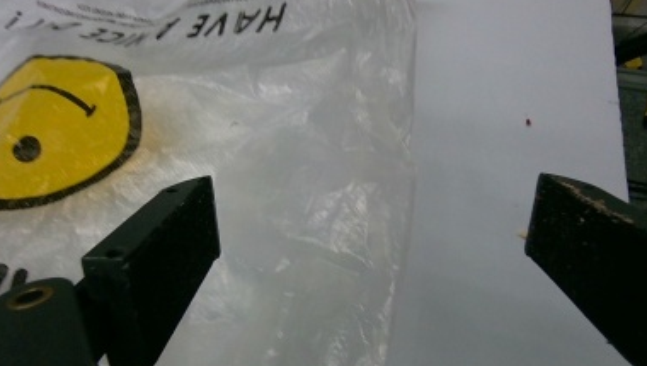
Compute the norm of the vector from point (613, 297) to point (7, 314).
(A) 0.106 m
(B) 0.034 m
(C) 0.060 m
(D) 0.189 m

(A) 0.106 m

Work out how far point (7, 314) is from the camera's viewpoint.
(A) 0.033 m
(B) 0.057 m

(B) 0.057 m

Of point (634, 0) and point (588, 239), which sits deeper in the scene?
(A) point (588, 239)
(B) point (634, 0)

(B) point (634, 0)

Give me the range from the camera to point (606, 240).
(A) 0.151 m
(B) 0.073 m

(B) 0.073 m

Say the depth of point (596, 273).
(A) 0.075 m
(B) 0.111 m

(A) 0.075 m

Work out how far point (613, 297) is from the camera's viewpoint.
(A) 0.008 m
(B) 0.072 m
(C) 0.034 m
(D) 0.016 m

(B) 0.072 m

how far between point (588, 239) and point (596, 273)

0.007 m

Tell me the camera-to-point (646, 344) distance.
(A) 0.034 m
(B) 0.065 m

(B) 0.065 m

